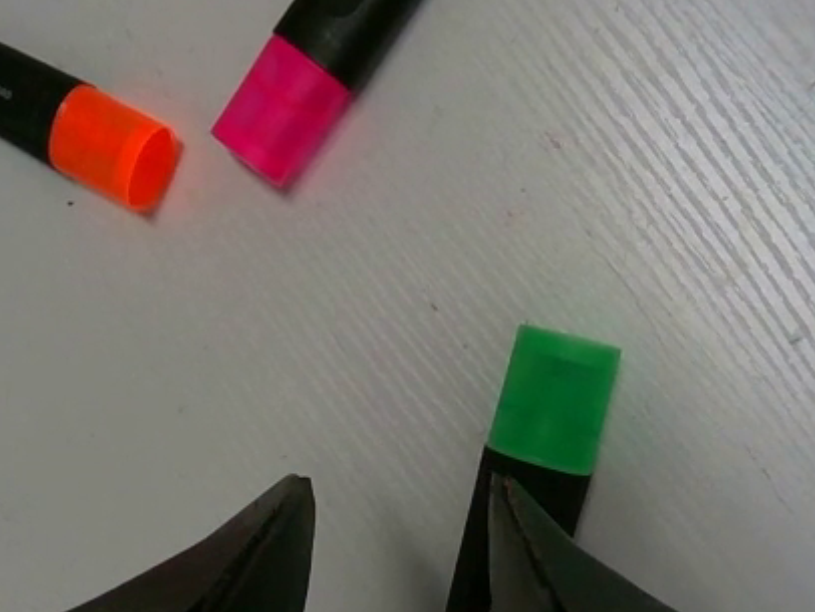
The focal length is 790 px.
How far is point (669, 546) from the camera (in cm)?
19.7
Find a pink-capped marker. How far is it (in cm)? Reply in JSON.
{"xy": [332, 41], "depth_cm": 20.4}
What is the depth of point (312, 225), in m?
0.223
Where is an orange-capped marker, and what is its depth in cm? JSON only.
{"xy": [33, 105], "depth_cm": 23.1}
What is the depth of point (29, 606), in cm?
26.0
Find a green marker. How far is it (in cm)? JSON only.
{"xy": [555, 402], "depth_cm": 19.1}
